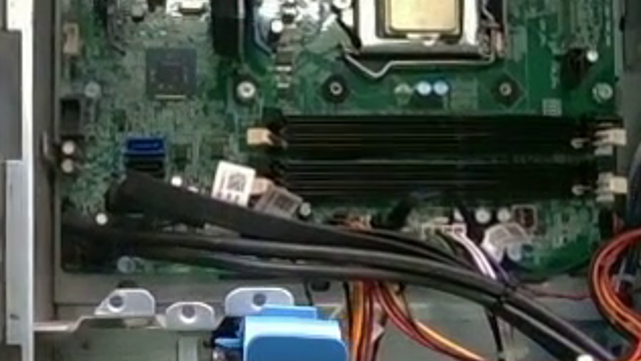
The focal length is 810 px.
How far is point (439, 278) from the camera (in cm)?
28.5
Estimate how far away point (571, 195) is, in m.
0.35
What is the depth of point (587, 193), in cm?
34.6
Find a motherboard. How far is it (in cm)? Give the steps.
Location: (337, 3)
Edge pixels: (61, 34), (617, 34)
Span in pixels = 617 - 61 = 556 px
Actual span ≈ 24.5 cm
Depth = focal length × actual span / span in pixels = 810 × 24.5 / 556 = 35.7 cm
